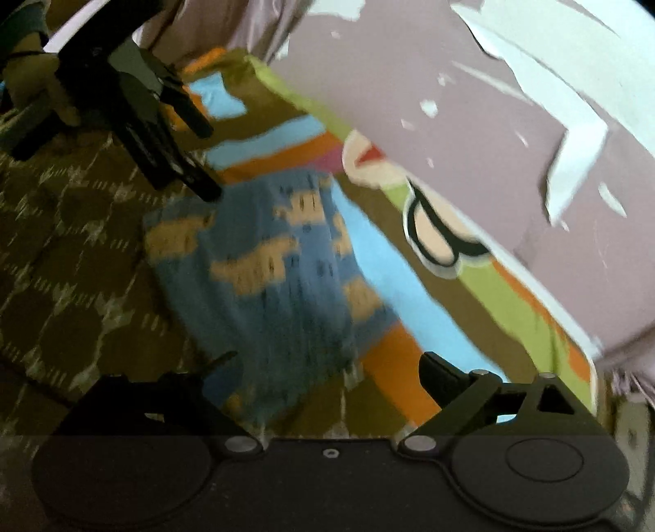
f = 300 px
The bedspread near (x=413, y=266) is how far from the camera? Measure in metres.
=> ~0.369 metres
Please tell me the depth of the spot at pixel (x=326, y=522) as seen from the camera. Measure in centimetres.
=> ~3.6 centimetres
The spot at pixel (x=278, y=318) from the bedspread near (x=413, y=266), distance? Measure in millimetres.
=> ~192 millimetres
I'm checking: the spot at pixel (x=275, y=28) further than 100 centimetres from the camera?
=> No
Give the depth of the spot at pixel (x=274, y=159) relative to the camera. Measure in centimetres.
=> ~38.1 centimetres
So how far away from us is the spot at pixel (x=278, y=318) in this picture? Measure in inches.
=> ~10.0 inches
